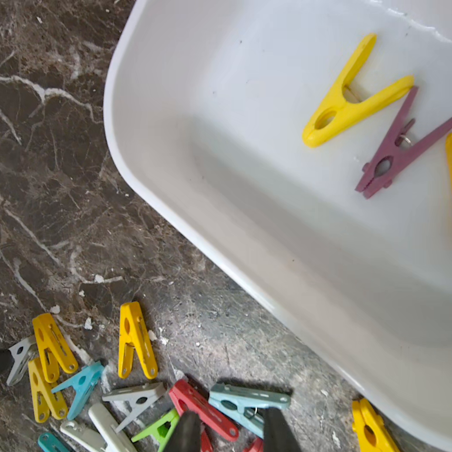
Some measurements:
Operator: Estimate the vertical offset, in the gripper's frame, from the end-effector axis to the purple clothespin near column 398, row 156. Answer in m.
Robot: up 0.064 metres
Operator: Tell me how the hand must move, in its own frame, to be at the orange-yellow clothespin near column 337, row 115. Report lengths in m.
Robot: right 0.056 metres, up 0.082 metres, forward 0.112 metres
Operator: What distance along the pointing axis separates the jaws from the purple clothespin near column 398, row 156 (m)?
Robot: about 0.096 metres
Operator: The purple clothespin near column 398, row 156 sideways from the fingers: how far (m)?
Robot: right 0.086 metres
